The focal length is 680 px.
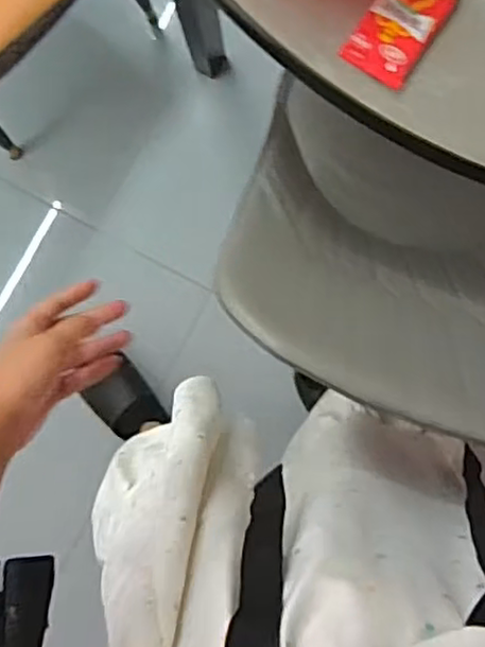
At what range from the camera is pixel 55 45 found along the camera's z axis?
1234 mm

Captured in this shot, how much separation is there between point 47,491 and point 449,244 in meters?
0.783

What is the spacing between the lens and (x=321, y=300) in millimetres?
640

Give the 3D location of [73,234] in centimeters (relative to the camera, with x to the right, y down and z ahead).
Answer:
(-33.2, -18.2, 137.5)

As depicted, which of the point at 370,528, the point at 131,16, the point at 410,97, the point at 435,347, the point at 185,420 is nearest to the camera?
the point at 370,528

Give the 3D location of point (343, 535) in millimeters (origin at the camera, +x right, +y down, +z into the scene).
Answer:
(72, 143, 508)

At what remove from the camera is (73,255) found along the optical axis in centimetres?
138.9

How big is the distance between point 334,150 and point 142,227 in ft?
1.866

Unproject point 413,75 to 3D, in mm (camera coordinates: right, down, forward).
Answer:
(154, -223, 578)

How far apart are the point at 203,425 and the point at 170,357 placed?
62.7 cm

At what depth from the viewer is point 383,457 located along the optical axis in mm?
691

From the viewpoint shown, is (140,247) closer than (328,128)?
No

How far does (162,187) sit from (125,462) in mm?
655

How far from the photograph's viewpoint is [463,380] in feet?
1.971

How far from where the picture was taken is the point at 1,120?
1254mm

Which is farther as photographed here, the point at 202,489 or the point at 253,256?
the point at 202,489

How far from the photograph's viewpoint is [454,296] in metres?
0.763

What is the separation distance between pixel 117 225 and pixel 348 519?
970 millimetres

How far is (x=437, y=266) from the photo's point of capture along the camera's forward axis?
0.829 metres

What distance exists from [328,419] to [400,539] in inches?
13.27

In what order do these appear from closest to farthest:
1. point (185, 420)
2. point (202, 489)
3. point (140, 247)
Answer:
point (202, 489)
point (185, 420)
point (140, 247)

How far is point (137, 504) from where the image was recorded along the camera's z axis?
0.767m
